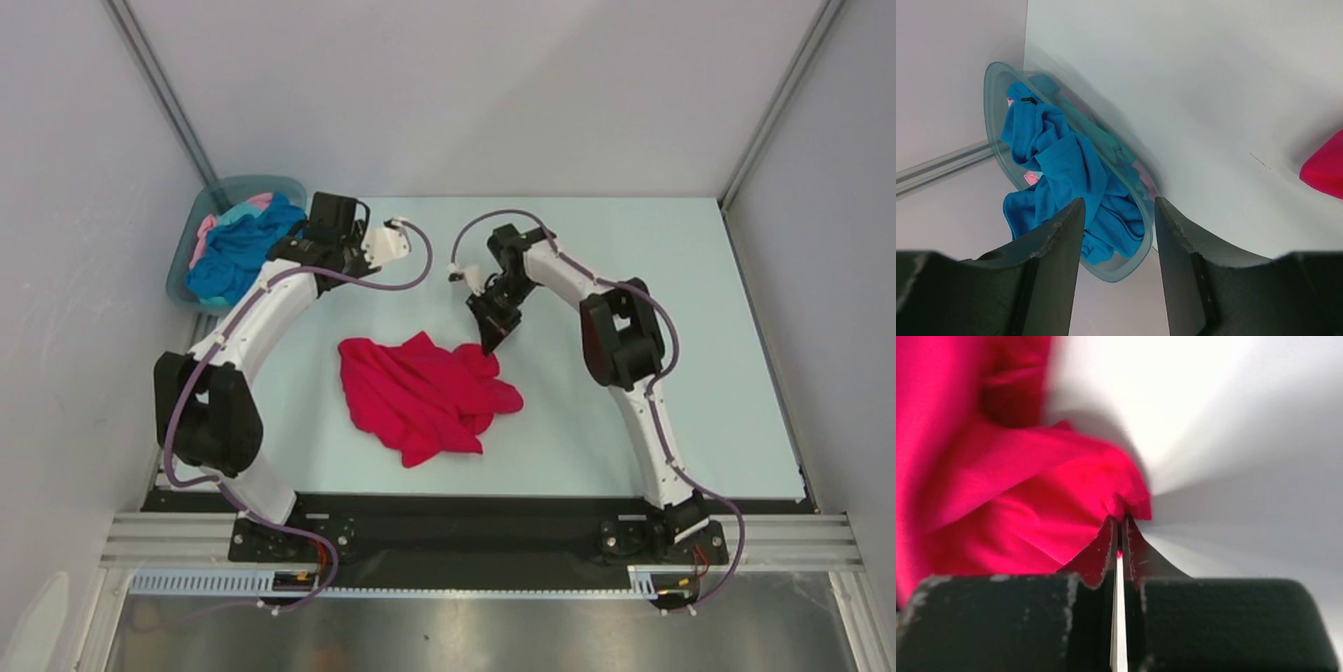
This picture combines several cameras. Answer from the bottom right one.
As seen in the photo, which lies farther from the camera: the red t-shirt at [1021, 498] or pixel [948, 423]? The red t-shirt at [1021, 498] is more distant.
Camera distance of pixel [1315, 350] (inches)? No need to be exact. Close to 3 inches.
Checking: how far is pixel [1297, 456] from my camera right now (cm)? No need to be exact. 9 centimetres, roughly.
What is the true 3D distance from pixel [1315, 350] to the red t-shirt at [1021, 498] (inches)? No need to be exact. It comes to 6 inches.
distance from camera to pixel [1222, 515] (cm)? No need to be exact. 12 centimetres from the camera.
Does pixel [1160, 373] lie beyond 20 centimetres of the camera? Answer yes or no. no
